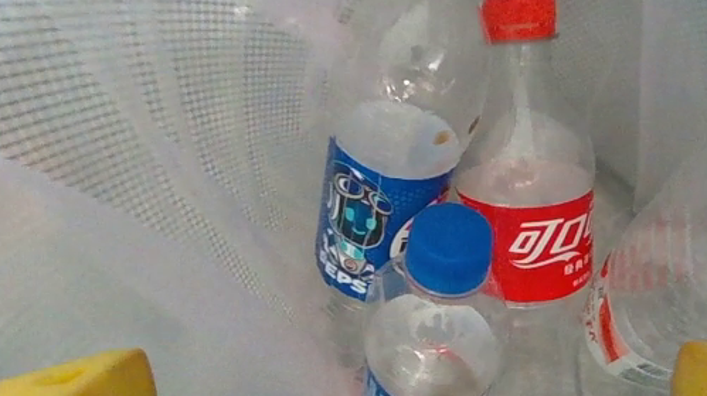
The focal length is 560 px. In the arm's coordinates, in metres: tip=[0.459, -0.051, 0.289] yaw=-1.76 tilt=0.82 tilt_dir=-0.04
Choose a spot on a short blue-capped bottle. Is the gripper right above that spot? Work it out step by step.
Short blue-capped bottle: at (428, 368)
Going straight down, the gripper lands at: (468, 372)
Error right in the picture ≈ -0.015 m
Error up in the picture ≈ 0.002 m
Picture right, in the arm's axes = (cos(yaw), sin(yaw)) = (cos(-1.76), sin(-1.76)) = (-0.188, -0.982)
Picture up, in the arm's axes = (-sin(yaw), cos(yaw)) = (0.982, -0.188)
Move = error right × picture right + error up × picture up = -0.015 × (-0.188, -0.982) + 0.002 × (0.982, -0.188) = (0.005, 0.014) m
New position = tip + move = (0.459, -0.051) + (0.005, 0.014) = (0.464, -0.037) m
Distance to move = √(0.005² + 0.014²) = 0.015 m
Lined up (within 0.02 m)? 0.015 < 0.02, so yes
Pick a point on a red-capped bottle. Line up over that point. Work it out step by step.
Red-capped bottle: at (523, 222)
Going straight down, the gripper lands at: (468, 372)
Error right in the picture ≈ 0.026 m
Error up in the picture ≈ 0.058 m
Picture right, in the arm's axes = (cos(yaw), sin(yaw)) = (cos(-1.76), sin(-1.76)) = (-0.188, -0.982)
Picture up, in the arm's axes = (-sin(yaw), cos(yaw)) = (0.982, -0.188)
Move = error right × picture right + error up × picture up = 0.026 × (-0.188, -0.982) + 0.058 × (0.982, -0.188) = (0.052, -0.036) m
New position = tip + move = (0.459, -0.051) + (0.052, -0.036) = (0.511, -0.087) m
Distance to move = √(0.052² + (-0.036)²) = 0.063 m
Lined up before moving (within 0.02 m)? 0.063 ≥ 0.02, so no
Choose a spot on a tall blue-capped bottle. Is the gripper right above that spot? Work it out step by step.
Tall blue-capped bottle: at (404, 108)
Going straight down, the gripper lands at: (468, 372)
Error right in the picture ≈ -0.016 m
Error up in the picture ≈ 0.094 m
Picture right, in the arm's axes = (cos(yaw), sin(yaw)) = (cos(-1.76), sin(-1.76)) = (-0.188, -0.982)
Picture up, in the arm's axes = (-sin(yaw), cos(yaw)) = (0.982, -0.188)
Move = error right × picture right + error up × picture up = -0.016 × (-0.188, -0.982) + 0.094 × (0.982, -0.188) = (0.095, -0.002) m
New position = tip + move = (0.459, -0.051) + (0.095, -0.002) = (0.554, -0.053) m
Distance to move = √(0.095² + (-0.002)²) = 0.095 m
Lined up (within 0.02 m)? 0.095 ≥ 0.02, so no
